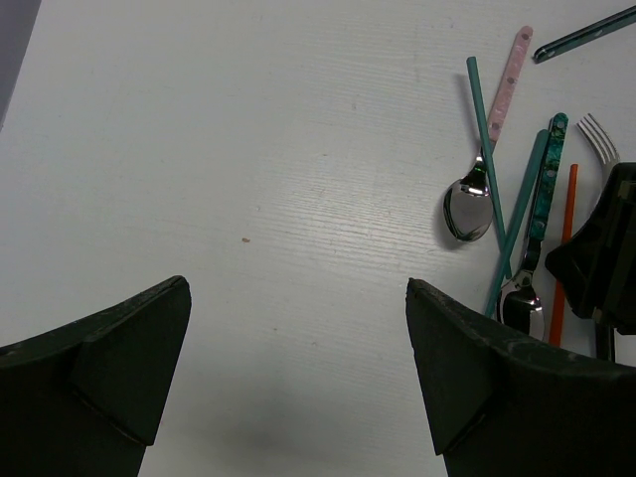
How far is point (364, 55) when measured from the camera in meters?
0.355

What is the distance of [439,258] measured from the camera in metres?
0.326

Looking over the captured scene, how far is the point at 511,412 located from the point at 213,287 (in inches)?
11.34

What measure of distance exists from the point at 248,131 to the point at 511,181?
233mm

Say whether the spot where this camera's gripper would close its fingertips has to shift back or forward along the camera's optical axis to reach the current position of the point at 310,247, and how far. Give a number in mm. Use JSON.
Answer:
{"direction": "forward", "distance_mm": 184}

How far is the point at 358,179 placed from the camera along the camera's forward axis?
0.339m

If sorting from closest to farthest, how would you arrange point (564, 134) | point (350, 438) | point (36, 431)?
1. point (36, 431)
2. point (350, 438)
3. point (564, 134)

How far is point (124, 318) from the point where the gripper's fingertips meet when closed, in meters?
0.066

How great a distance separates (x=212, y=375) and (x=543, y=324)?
26.4 cm

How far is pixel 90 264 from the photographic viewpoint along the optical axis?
0.341m

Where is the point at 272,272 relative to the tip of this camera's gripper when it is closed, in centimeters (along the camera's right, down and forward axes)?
(-2.7, 0.9, 18.2)

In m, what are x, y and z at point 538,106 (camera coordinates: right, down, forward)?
(0.201, -0.119, 0.340)

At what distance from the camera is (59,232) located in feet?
1.138

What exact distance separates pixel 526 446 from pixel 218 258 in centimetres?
29.3

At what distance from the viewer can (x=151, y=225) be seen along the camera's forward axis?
343 millimetres

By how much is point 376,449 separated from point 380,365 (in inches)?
2.58

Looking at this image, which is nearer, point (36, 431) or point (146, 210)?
point (36, 431)

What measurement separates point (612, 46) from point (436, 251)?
0.246 meters

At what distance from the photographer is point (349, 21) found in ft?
1.184

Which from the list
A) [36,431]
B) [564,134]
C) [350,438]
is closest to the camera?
[36,431]

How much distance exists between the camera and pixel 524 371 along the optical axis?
6.6 cm

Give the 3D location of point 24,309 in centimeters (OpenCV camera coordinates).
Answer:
(-25.1, 5.9, 33.8)

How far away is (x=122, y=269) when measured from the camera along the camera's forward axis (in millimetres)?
339

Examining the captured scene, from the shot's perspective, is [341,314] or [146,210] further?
[146,210]

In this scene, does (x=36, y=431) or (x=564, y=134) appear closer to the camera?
(x=36, y=431)

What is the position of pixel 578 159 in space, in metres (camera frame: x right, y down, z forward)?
(0.231, -0.071, 0.332)

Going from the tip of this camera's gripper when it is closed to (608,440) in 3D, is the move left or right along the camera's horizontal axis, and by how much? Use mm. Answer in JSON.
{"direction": "right", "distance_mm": 45}
